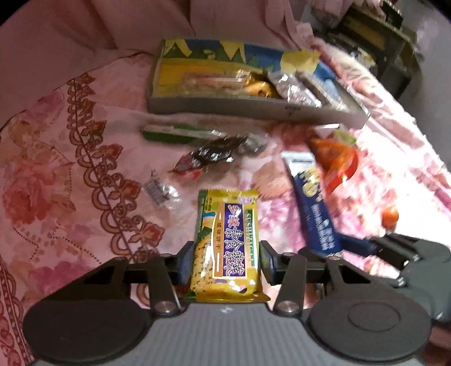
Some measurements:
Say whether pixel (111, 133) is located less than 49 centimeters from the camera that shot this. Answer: yes
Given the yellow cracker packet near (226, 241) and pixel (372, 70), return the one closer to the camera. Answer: the yellow cracker packet near (226, 241)
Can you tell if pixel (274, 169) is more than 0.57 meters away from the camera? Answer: no
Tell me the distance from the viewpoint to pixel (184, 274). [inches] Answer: about 4.1 inches
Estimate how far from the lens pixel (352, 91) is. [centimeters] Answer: about 37.7 centimeters
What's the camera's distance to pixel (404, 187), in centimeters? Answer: about 29.0 centimeters
